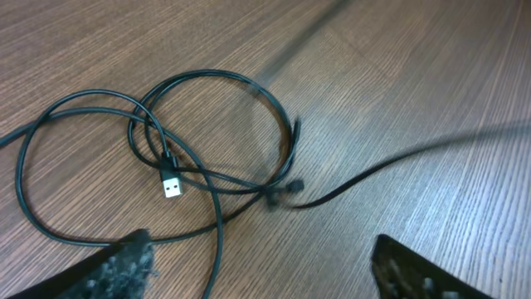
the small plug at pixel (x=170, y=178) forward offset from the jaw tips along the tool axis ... 4.0 inches.
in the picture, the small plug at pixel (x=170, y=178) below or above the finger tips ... Above.
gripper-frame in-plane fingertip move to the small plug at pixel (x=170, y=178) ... Left 2.8 inches and down 1.5 inches.
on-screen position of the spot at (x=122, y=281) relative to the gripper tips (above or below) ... Below.
